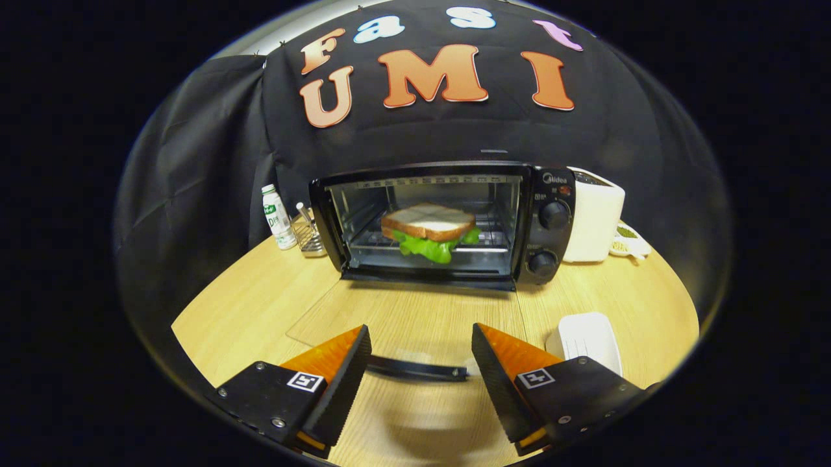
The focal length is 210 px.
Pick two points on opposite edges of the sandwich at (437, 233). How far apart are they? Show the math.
Actual size ≈ 12.8 cm
Edges: (381, 221), (477, 242)
Size in pixels = √((477 - 381)² + (242 - 221)²) = 98 px
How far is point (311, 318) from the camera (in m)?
0.259
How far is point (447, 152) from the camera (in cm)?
61.1
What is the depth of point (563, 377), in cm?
5.4
